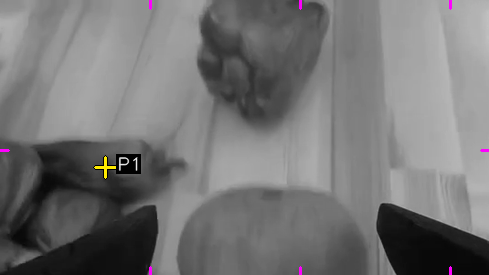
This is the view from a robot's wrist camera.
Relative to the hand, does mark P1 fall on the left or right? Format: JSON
{"answer": "left"}
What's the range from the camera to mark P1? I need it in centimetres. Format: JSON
{"answer_cm": 17.2}
